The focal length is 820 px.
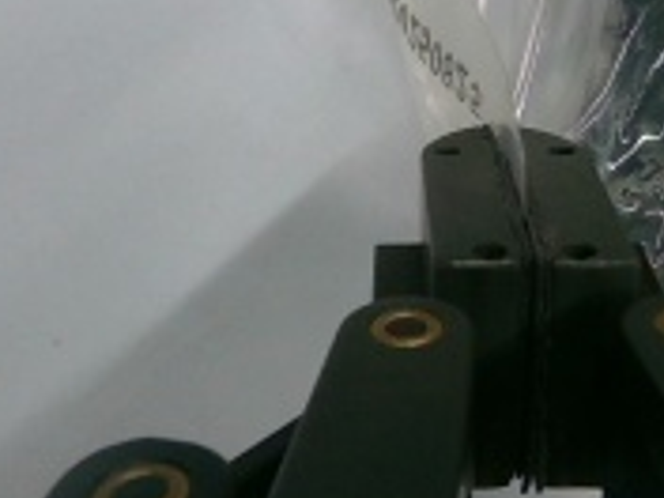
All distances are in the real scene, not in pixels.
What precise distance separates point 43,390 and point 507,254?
53 mm

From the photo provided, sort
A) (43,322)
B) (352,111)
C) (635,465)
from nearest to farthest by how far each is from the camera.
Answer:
(635,465), (43,322), (352,111)

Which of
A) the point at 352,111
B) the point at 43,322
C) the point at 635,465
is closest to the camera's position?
the point at 635,465

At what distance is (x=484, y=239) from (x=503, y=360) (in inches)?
0.49

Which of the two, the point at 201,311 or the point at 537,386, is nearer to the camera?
the point at 537,386

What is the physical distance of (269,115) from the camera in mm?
114

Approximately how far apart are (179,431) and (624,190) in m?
0.064

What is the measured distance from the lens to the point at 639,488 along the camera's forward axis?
2.84 inches

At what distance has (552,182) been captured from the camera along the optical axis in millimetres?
91

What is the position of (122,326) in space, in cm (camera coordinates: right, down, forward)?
(-2.4, 0.9, 9.9)

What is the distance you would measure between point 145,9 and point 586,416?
7.8cm

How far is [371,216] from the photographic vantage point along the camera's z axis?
0.111 m

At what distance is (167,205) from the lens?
0.348 ft

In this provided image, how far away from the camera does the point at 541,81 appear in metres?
0.117

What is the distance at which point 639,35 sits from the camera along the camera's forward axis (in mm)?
114

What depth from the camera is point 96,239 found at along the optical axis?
10.2 centimetres

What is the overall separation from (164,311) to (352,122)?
3.7cm

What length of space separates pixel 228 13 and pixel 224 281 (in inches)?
1.55

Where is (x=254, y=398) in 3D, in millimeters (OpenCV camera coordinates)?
(-9, 18, 100)

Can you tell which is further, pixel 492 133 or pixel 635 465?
pixel 492 133

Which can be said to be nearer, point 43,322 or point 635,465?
point 635,465

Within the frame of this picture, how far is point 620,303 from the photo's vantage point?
0.077 meters

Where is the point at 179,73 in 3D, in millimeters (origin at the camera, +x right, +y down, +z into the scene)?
(-20, -23, 113)
